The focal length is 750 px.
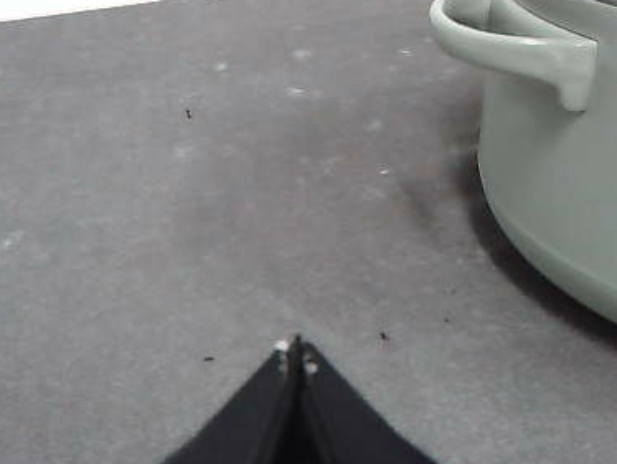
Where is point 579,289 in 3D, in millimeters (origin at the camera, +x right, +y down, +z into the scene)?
(101, 22, 283)

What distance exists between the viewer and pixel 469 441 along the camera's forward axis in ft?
0.86

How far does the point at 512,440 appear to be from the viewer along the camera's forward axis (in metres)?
0.26

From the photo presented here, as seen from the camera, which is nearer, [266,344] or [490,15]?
[490,15]

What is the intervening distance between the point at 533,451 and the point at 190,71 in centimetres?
40.4

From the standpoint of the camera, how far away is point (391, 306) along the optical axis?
12.81 inches

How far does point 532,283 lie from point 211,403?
0.15 metres

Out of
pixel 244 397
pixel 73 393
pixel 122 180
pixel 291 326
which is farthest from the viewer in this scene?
pixel 122 180

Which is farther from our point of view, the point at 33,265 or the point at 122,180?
the point at 122,180

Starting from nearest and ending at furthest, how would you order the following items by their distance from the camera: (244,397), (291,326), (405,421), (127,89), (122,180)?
(244,397)
(405,421)
(291,326)
(122,180)
(127,89)

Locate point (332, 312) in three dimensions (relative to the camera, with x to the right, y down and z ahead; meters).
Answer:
(0.010, 0.035, 0.325)

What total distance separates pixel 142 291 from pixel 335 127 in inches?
7.12

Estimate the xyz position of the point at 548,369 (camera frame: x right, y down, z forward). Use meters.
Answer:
(0.091, 0.052, 0.288)

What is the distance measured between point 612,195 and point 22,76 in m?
0.48

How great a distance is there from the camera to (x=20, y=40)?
2.177 ft

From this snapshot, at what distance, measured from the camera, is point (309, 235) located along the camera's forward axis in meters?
0.38

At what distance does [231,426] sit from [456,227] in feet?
0.94

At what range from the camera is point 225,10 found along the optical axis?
2.251 feet

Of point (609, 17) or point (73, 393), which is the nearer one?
point (609, 17)

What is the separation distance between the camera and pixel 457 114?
47.2cm

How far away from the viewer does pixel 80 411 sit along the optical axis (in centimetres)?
28.8

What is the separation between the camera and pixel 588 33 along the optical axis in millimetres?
238

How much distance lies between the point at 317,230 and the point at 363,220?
24 millimetres
